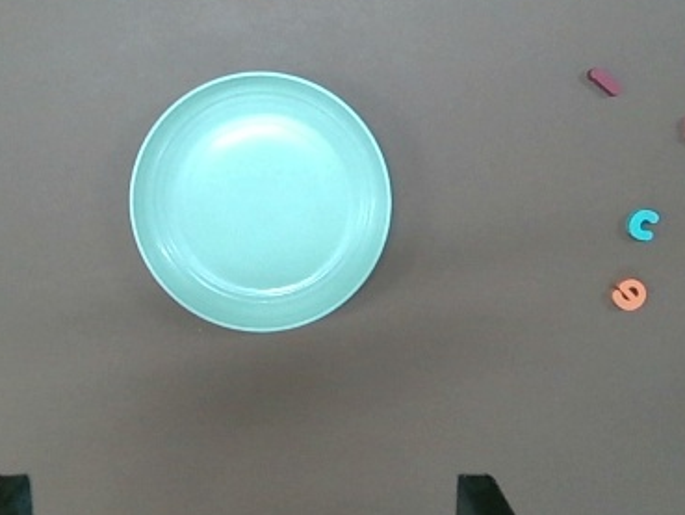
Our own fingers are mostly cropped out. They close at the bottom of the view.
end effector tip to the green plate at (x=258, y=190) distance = 0.403 meters
